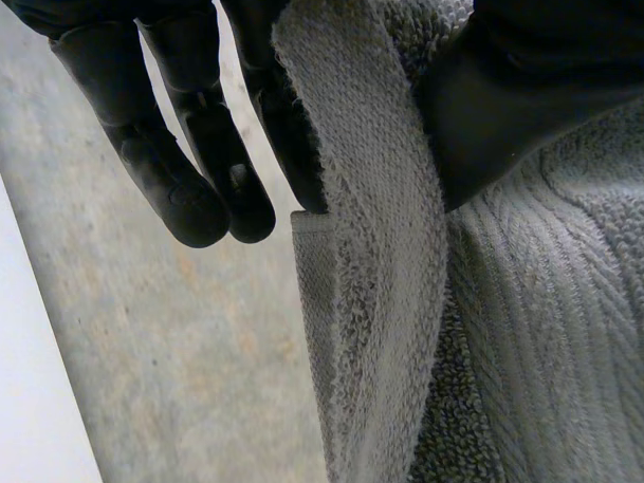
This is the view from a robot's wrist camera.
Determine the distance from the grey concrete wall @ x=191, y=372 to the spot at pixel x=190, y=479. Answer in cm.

My estimate is 15.4 centimeters.

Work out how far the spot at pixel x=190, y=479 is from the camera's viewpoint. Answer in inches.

It's 23.8 inches away.

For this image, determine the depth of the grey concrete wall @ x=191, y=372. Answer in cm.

It's 63.5 centimeters away.

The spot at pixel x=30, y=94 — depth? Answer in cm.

It's about 68.5 centimeters away.

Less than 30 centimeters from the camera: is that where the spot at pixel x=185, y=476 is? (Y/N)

N

